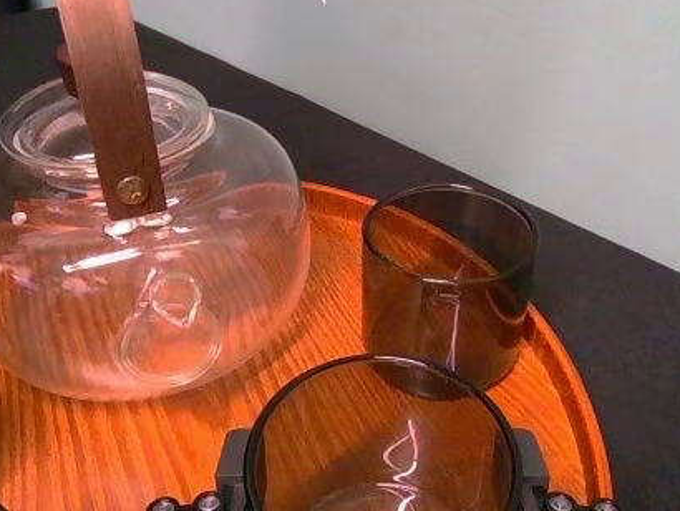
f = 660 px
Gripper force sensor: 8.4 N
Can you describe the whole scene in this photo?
A clear glass teapot with a brown strap-like handle and two dark tinted glasses are seen with a round, orange-brown wooden tray on a black surface. One of the glasses is at the bottom of the view, between the gripper's dark fingers. A plain pale wall is in the background.
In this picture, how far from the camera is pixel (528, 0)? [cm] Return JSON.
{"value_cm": 34.6}
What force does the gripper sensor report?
The gripper force sensor reports 8.4 N.
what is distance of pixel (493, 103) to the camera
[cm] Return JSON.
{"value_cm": 38.9}
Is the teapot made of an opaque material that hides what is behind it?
No, the teapot is transparent.
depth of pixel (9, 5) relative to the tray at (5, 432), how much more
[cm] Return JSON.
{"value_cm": 65.9}
